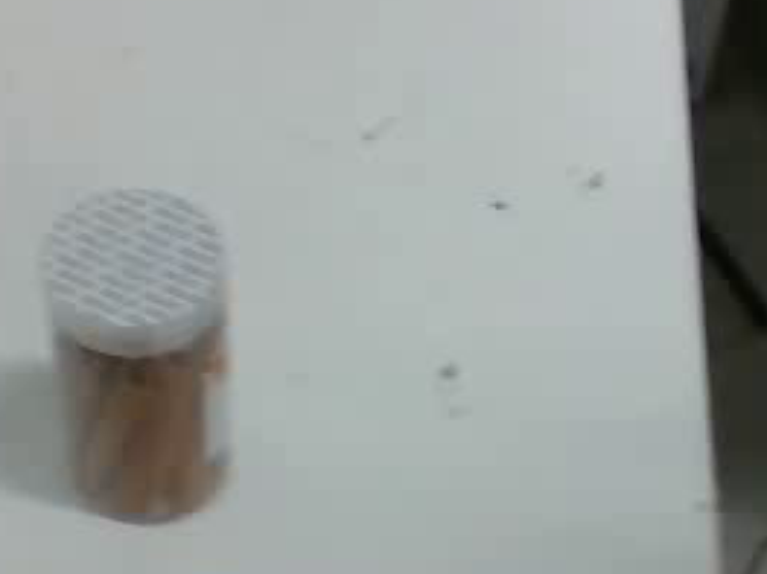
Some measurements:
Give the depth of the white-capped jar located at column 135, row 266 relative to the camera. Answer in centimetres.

59.5

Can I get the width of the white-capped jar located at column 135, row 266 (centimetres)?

5.9

